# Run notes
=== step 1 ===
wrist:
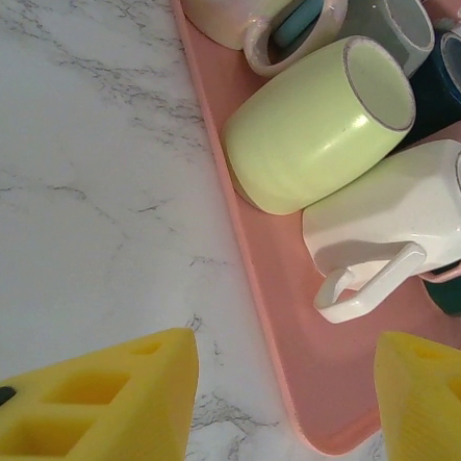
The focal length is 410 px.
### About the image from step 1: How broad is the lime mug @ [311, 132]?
About 72 mm.

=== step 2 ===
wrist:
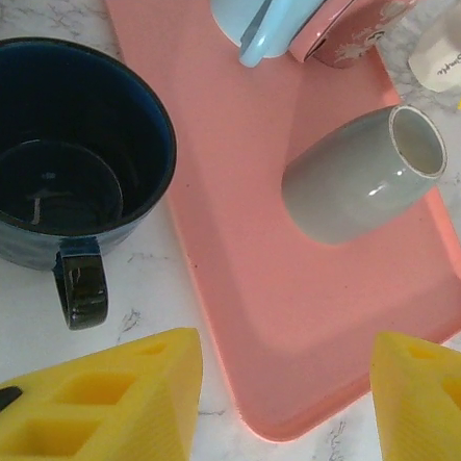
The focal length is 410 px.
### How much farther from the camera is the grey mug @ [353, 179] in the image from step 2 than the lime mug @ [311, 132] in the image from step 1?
47 mm.

